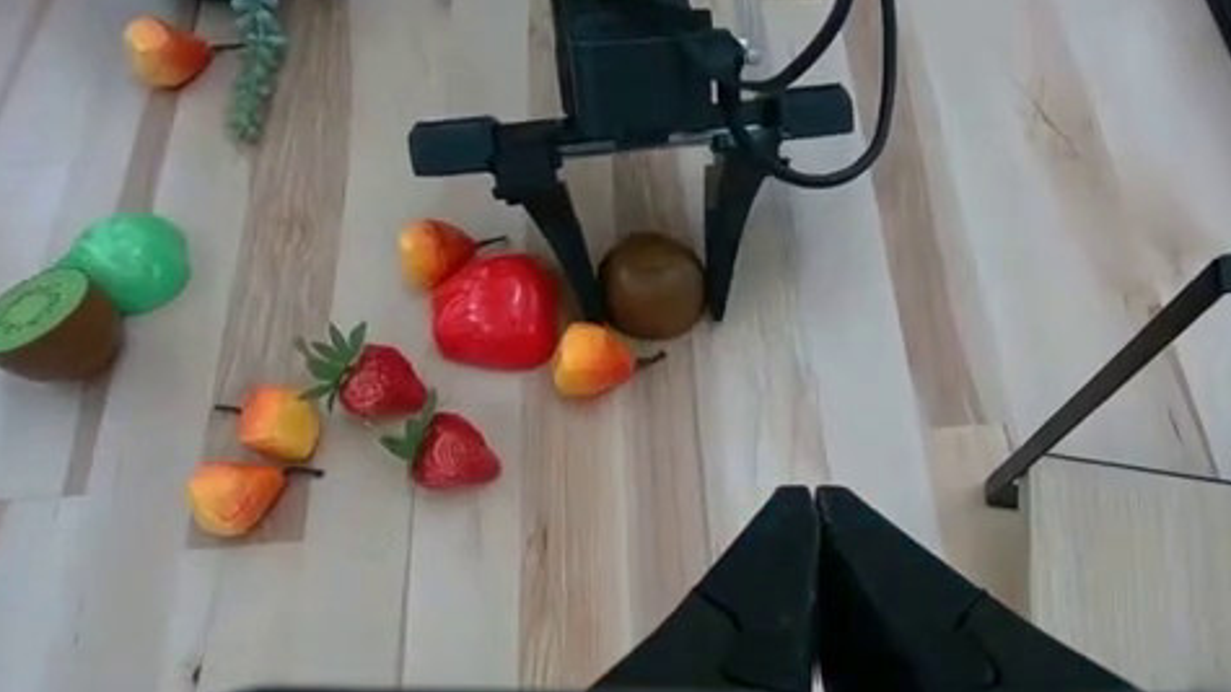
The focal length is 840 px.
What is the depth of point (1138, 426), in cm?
38.4
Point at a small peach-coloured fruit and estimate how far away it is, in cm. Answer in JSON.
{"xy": [436, 250], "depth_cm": 37.7}
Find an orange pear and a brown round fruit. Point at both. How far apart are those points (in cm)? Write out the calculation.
Orange pear: pixel (589, 361), depth ≈ 35.6 cm
Brown round fruit: pixel (651, 283), depth ≈ 37.0 cm
Offset in the image plane ≈ 4.2 cm
Depth offset = 37.0 - 35.6 = 1.4 cm
Distance = sqrt(offset in the image plane^2 + depth offset^2) = sqrt(4.2^2 + 1.4^2) = 4.4 cm
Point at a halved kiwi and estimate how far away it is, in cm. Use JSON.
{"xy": [53, 330], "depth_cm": 33.3}
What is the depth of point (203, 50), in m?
0.434
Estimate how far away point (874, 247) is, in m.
0.418
